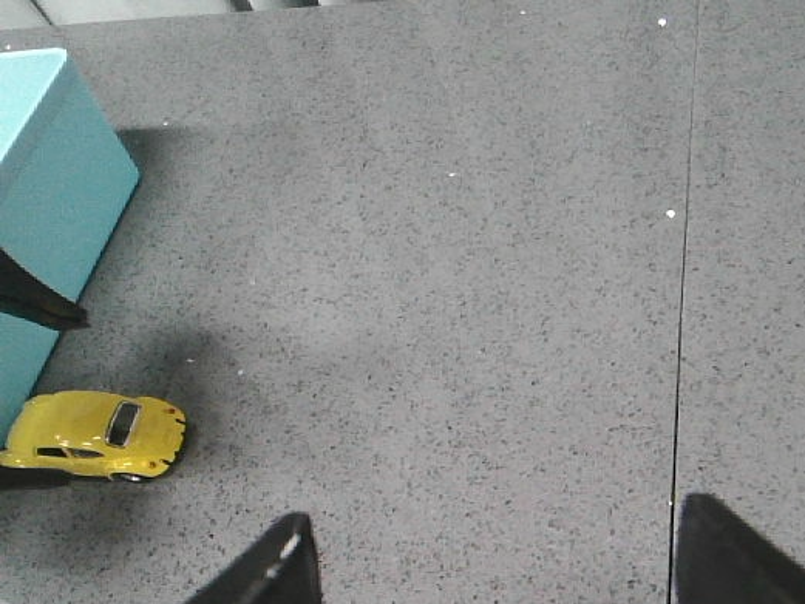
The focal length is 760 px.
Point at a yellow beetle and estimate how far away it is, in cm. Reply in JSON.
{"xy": [84, 433], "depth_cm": 40.6}
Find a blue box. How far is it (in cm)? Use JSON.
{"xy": [67, 169], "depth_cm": 48.8}
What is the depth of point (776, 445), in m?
0.370
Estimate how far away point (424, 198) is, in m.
0.504
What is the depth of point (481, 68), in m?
0.564
